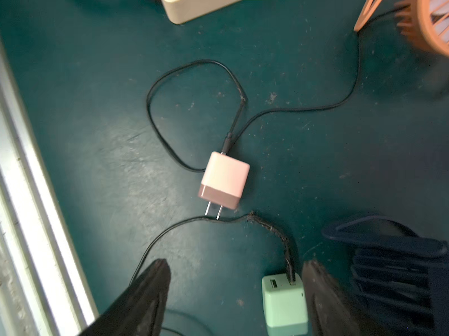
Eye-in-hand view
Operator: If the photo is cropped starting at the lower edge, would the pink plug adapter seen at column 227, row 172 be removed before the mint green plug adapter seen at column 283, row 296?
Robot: No
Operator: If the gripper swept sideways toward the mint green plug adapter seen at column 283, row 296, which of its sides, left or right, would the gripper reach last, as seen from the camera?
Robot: Right
